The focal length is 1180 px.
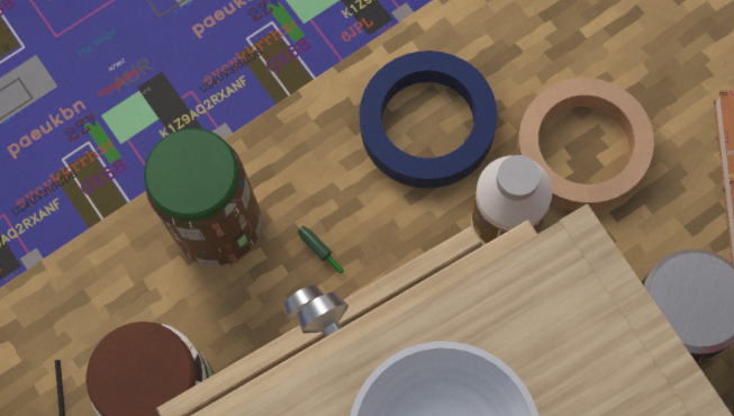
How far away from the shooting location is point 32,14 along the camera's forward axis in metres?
1.71

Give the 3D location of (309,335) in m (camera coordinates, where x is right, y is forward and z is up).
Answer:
(-0.033, 0.684, -0.074)

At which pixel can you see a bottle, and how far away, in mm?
(510,197), 846 mm

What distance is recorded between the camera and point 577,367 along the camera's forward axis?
1.752 feet

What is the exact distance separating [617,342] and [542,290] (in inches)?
1.60

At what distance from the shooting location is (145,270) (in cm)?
95.0

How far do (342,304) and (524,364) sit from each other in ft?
0.37

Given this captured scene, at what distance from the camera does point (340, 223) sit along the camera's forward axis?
95.6cm

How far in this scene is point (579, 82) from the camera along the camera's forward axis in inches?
37.83

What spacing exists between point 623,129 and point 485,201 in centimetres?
17.1

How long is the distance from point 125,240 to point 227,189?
0.17m

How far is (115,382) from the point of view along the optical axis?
0.82m

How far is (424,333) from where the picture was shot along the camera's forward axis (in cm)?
54.1

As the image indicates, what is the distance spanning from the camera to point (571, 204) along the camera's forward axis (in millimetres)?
939

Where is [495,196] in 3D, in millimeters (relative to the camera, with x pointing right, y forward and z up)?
(93, 860, 8)
